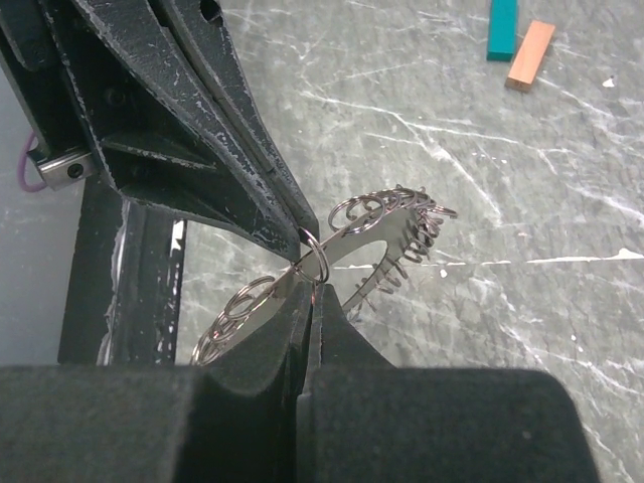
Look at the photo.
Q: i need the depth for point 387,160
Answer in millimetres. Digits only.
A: 441
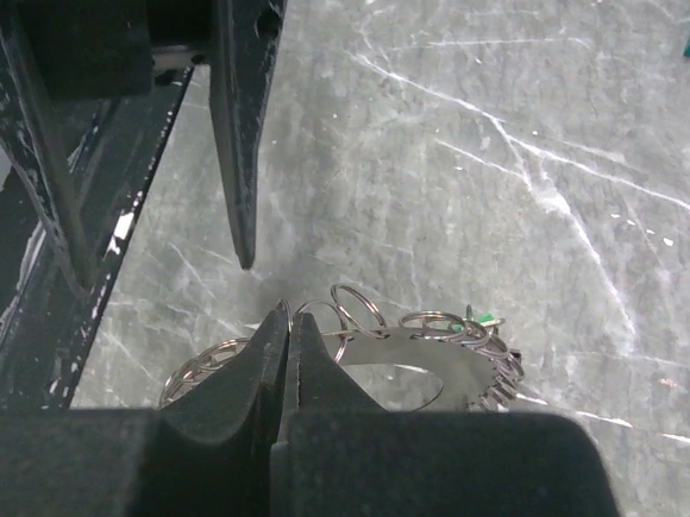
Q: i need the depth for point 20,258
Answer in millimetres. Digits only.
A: 351
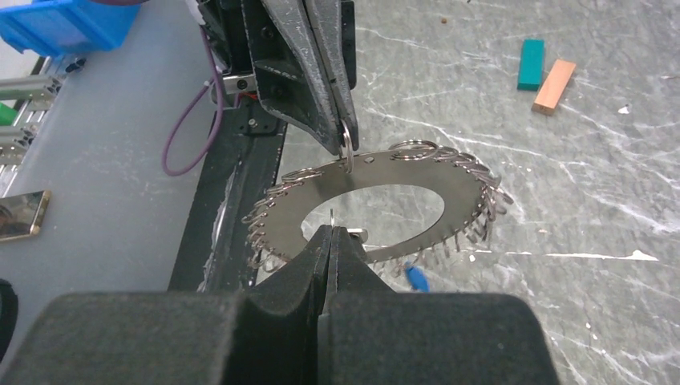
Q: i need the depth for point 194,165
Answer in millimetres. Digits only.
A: 496
